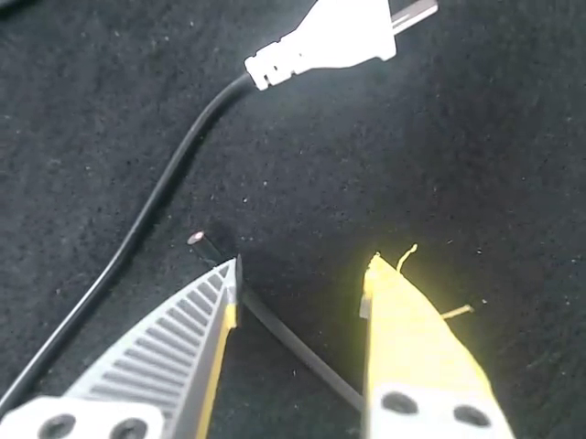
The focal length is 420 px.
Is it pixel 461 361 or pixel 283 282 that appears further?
pixel 283 282

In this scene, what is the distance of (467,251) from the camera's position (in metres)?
0.133

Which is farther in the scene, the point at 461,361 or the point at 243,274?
the point at 243,274

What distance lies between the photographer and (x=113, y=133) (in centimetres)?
11.2

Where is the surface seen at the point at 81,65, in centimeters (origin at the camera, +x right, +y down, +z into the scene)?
(-5.2, -3.9, 10.9)

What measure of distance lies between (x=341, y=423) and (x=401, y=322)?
0.056 meters

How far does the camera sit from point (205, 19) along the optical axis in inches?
4.39

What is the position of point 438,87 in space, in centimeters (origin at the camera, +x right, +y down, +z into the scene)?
(4.6, -3.8, 12.4)

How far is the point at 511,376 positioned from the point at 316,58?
122 millimetres

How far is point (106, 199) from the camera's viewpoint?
11.4 cm

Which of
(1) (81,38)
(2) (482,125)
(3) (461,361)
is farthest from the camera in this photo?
(2) (482,125)

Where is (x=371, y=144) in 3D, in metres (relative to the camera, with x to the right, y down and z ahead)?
(0.026, -0.021, 0.124)

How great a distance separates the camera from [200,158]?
117 mm

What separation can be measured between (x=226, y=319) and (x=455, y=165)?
0.272 feet

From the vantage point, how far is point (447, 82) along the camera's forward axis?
125 millimetres

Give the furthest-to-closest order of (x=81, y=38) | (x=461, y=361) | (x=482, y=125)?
(x=482, y=125) > (x=81, y=38) > (x=461, y=361)

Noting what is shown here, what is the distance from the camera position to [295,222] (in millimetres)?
123

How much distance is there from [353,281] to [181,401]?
0.226ft

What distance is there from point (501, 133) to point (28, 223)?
0.139 metres

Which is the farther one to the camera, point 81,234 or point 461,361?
point 81,234

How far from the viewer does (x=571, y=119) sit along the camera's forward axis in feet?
0.434

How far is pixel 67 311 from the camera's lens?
0.116 meters
